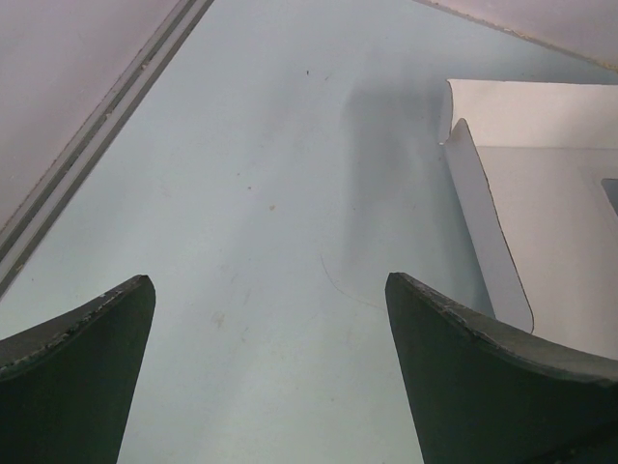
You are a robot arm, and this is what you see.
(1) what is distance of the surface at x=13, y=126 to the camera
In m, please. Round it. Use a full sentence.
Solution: The z-distance from the camera to the surface at x=13, y=126 is 0.35 m.
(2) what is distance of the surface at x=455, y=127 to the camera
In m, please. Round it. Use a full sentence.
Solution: The z-distance from the camera to the surface at x=455, y=127 is 0.37 m.
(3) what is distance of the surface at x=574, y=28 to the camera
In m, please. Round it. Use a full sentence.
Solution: The z-distance from the camera to the surface at x=574, y=28 is 0.53 m.
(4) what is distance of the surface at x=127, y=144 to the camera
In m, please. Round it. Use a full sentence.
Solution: The z-distance from the camera to the surface at x=127, y=144 is 0.39 m.
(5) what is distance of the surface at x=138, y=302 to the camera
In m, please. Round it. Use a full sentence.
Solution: The z-distance from the camera to the surface at x=138, y=302 is 0.13 m.
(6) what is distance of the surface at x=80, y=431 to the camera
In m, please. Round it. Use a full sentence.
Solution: The z-distance from the camera to the surface at x=80, y=431 is 0.09 m.
